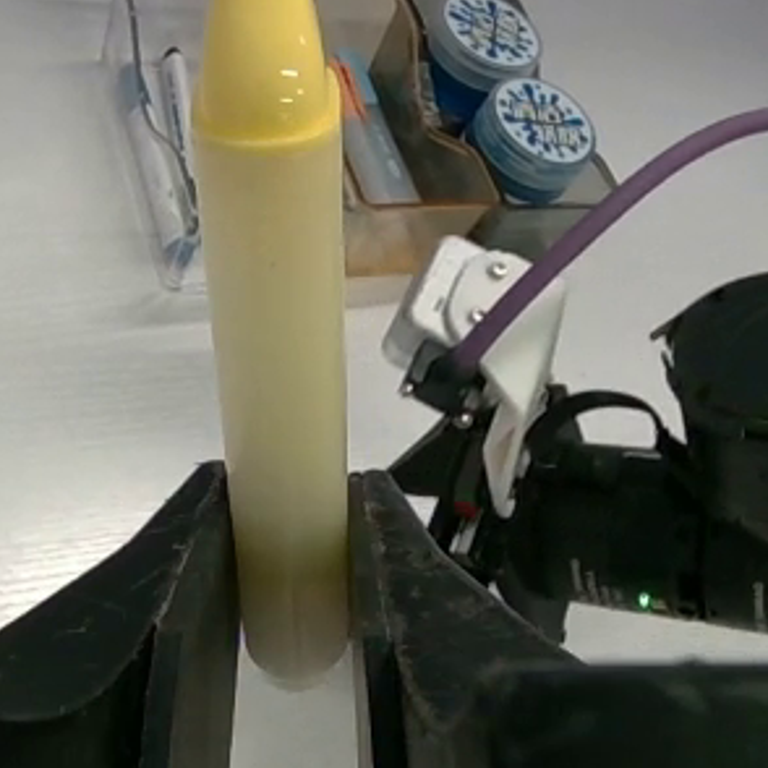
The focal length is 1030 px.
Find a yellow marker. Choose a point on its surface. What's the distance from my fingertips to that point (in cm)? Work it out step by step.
Where the fingertips would meet: at (296, 487), depth ≈ 14.9 cm
Yellow marker: at (267, 100), depth ≈ 8.8 cm
Ahead = object depth − fingertip depth = 8.8 − 14.9 = -6.1 cm
Right of the fingertips ≈ 0.0 cm
Down from the fingertips ≈ -4.0 cm
Straight-line distance = √(ahead² + right² + down²) = √((-6.1)² + 0.0² + (-4.0)²) = 7.3 cm
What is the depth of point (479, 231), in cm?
53.0
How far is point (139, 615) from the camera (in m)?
0.090
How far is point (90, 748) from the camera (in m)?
0.045
